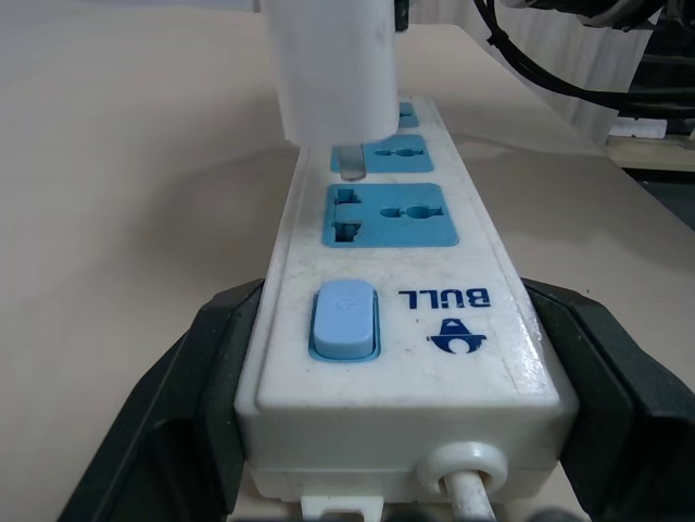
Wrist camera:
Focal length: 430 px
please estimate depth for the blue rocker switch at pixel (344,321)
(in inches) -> I'd say 3.0 in.
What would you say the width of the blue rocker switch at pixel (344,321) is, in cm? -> Approximately 1.2 cm.
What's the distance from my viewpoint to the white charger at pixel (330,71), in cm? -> Looks like 7.3 cm.
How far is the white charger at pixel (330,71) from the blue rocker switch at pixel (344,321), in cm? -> Somewhere around 4.4 cm.
